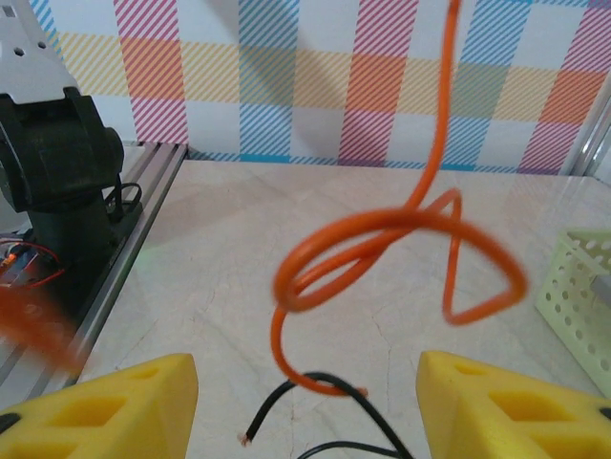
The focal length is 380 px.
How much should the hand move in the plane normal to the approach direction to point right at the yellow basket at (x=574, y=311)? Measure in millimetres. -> 222 right; 122 down
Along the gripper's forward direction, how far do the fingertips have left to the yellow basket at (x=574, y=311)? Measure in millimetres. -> 178
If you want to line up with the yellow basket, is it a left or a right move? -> right
